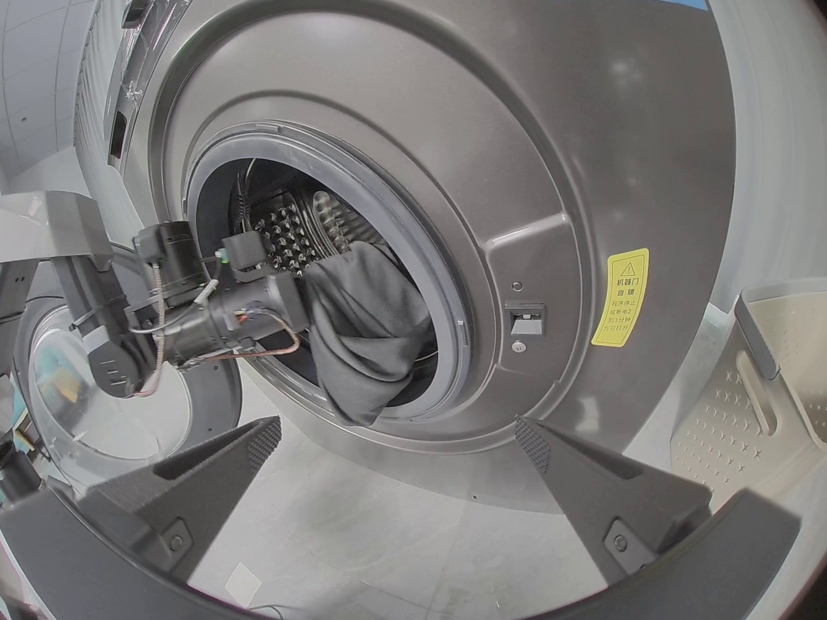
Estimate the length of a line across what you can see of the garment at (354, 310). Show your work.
Real size ~ 13.6 cm
Edge pixels: (327, 257), (398, 394)
Apparent size = sqrt((398 - 327)**2 + (394 - 257)**2) = 154 px
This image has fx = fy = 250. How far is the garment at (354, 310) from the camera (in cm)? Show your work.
Depth = focal length * real size / apparent size = 250 * 13.6 / 154 = 22.1 cm
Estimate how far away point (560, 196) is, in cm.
8.4
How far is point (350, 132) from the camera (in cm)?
10.9
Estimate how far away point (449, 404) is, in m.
0.21
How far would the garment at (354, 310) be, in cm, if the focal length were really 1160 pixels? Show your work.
Depth = focal length * real size / apparent size = 1160 * 13.6 / 154 = 102.4 cm
